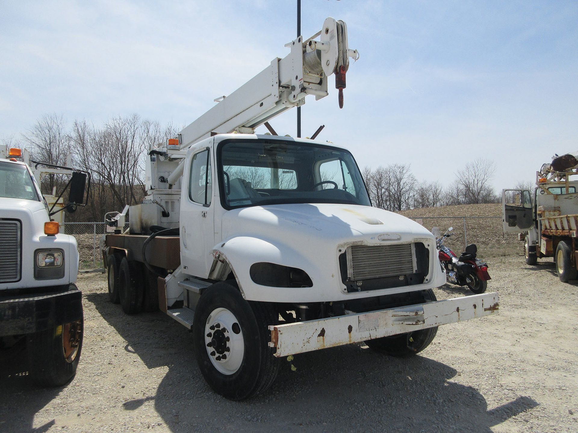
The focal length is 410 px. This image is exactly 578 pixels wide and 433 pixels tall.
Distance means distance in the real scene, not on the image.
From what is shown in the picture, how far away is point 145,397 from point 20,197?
2.64 meters

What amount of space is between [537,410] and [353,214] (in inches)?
92.9

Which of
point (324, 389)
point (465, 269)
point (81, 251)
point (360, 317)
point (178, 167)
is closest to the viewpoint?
point (360, 317)

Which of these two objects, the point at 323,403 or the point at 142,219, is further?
the point at 142,219

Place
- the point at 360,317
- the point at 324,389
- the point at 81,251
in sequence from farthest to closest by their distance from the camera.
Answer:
the point at 81,251
the point at 324,389
the point at 360,317

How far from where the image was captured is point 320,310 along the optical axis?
363cm

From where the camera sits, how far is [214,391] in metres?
3.87

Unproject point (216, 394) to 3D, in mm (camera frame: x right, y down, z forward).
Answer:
(-690, 1701, 3891)

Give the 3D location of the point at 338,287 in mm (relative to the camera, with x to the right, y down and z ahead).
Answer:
(414, 586, 3377)

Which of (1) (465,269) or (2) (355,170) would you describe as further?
(1) (465,269)

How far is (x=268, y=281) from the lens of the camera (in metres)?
3.51

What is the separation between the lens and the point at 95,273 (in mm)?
13258

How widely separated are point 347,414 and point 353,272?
4.06ft

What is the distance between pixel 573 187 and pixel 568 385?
10.5 m

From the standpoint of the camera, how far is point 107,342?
5.71m

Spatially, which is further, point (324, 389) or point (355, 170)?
point (355, 170)

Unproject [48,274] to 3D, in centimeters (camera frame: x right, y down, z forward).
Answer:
(-231, 56, 391)

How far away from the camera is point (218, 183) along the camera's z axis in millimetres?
4453

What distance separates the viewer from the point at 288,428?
130 inches

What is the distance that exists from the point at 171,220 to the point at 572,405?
243 inches

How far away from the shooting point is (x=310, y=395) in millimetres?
3924

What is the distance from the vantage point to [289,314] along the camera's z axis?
4.00 metres

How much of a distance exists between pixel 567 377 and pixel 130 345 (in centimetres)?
525
